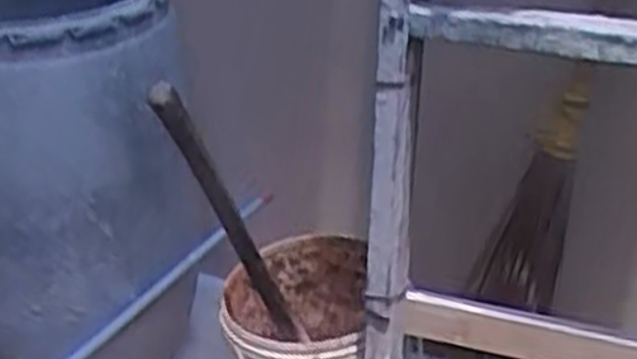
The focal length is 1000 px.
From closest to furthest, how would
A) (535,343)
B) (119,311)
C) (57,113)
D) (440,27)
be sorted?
(440,27) < (535,343) < (57,113) < (119,311)

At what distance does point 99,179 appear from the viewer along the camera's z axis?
5.184 ft

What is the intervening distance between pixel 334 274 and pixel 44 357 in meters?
0.520

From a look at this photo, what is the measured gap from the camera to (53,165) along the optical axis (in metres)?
1.542

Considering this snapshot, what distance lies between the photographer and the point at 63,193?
1.573 m

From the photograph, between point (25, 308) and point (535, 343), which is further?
point (25, 308)

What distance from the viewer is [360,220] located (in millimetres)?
2066

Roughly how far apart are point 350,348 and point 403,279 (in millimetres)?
160

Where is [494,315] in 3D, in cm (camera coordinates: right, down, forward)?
(24.0, 18.5, 136.7)

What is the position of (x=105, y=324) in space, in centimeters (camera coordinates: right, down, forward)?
(-36.2, 24.6, 169.7)

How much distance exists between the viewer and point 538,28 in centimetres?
112.5

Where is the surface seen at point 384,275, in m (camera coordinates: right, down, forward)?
(0.085, 0.124, 1.287)

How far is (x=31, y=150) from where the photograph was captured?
60.02 inches

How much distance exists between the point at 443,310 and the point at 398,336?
7.5cm

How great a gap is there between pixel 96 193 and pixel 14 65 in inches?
9.85

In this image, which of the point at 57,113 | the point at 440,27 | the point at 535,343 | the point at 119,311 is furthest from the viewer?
the point at 119,311

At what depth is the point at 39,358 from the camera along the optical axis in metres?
1.716

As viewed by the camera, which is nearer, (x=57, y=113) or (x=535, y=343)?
(x=535, y=343)

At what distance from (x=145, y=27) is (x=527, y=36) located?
63.2 centimetres

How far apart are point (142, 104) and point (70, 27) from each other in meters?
0.155

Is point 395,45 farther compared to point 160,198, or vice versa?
point 160,198

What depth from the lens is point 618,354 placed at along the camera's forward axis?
1312mm

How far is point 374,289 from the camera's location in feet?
4.306
